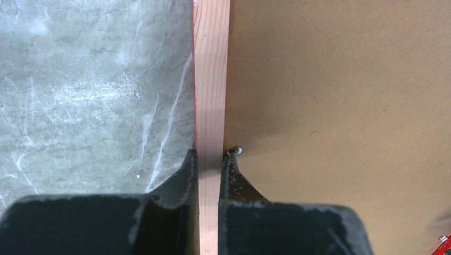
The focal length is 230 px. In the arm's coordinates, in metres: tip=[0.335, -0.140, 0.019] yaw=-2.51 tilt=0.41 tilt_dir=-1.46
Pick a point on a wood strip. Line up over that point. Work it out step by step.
Wood strip: pixel (211, 10)
Spot straight below the gripper: (213, 150)
Gap right in the image ≈ 0.000 m
Gap up in the image ≈ 0.084 m
Image right, in the arm's axes = (cos(yaw), sin(yaw)) = (cos(-2.51), sin(-2.51)) = (-0.807, -0.590)
Image up, in the arm's axes = (-sin(yaw), cos(yaw)) = (0.590, -0.807)
Move = gap right · image right + gap up · image up = 0.000 · (-0.807, -0.590) + 0.084 · (0.590, -0.807) = (0.050, -0.068) m
New position = tip + move = (0.335, -0.140) + (0.050, -0.068) = (0.385, -0.208) m
Distance to move = √(0.050² + (-0.068)²) = 0.084 m
Lined up to begin with (within 0.02 m)? 0.084 ≥ 0.02, so no
